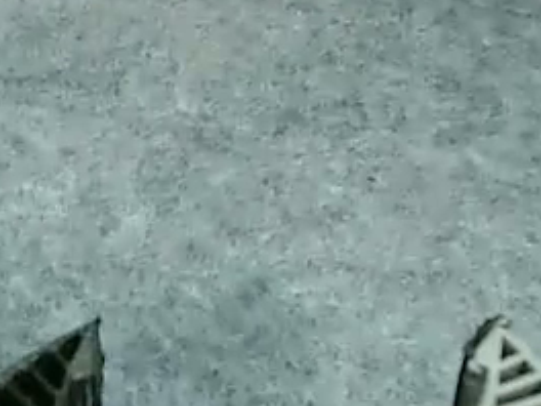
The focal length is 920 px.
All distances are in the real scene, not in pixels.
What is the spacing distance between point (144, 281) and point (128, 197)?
0.021m

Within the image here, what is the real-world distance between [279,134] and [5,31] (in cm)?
7.8

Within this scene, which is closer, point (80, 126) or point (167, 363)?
point (167, 363)

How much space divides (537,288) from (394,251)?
27 millimetres

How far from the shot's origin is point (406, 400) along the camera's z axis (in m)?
0.175

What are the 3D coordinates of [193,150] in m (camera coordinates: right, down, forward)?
(-0.017, -0.012, 0.207)

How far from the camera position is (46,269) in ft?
0.638

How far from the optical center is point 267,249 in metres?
0.193

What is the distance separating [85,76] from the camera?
22.0 centimetres

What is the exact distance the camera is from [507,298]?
184 millimetres

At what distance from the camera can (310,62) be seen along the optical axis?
8.51 inches

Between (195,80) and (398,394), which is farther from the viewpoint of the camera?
(195,80)

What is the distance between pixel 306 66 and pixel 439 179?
4.1 centimetres

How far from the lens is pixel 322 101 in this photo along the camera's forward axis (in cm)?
21.1

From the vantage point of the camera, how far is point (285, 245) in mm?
193

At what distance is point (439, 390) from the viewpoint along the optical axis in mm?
176

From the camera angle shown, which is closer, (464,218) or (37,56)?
(464,218)

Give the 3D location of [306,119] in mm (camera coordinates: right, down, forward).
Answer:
(8, -19, 208)

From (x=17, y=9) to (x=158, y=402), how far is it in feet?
0.368

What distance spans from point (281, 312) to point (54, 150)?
0.218 ft

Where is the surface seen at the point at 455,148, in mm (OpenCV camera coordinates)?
(39, -11, 202)
